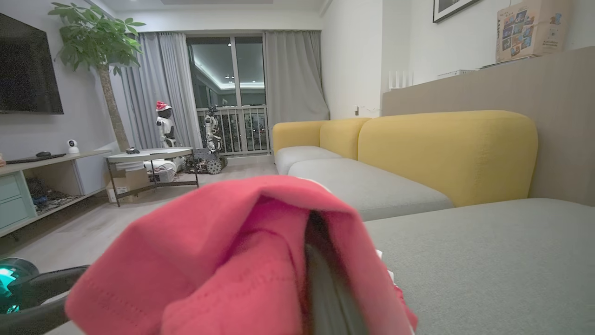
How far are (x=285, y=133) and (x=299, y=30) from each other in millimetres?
1895

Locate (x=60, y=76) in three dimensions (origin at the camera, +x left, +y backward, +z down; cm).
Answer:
(228.2, -214.6, -88.9)

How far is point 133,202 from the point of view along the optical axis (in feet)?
7.352

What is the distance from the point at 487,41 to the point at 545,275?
1.531m

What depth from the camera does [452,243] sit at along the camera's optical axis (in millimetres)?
557

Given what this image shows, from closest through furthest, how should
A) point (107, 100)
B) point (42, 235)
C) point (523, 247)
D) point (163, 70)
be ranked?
point (523, 247)
point (42, 235)
point (107, 100)
point (163, 70)

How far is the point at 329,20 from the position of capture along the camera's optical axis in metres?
3.400

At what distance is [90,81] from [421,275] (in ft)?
11.495

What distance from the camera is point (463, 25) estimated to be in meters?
1.546

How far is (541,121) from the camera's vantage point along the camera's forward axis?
847 mm

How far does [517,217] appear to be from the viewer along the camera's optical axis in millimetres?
668

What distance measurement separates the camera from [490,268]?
0.458m

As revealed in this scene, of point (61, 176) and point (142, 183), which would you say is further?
point (142, 183)

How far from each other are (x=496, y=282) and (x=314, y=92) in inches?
142.18

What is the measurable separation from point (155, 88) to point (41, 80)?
5.343ft

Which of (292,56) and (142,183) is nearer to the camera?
(142,183)

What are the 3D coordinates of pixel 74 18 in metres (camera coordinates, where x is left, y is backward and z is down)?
(2.250, -2.232, -1.513)

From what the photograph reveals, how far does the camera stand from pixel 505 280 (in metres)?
0.422

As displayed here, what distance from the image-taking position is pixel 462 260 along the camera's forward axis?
489 millimetres

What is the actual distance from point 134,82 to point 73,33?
1.110 metres

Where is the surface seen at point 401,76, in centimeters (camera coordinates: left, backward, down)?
(-95.1, -209.6, -83.4)

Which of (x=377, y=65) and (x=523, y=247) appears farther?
(x=377, y=65)

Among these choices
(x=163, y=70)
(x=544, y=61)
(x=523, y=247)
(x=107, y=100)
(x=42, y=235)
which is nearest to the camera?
(x=523, y=247)
